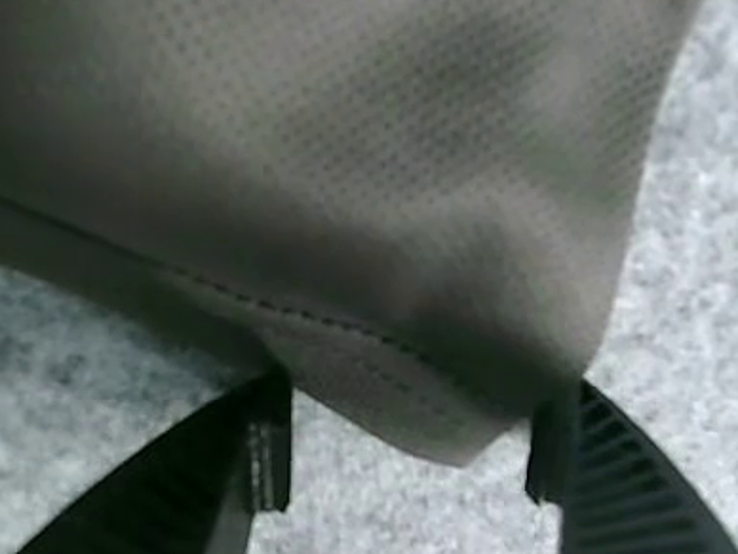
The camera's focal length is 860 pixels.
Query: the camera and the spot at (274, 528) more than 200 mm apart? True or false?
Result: false
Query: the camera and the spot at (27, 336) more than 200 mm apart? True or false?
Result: false
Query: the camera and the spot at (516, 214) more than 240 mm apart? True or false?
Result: false
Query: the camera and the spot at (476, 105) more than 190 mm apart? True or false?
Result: false
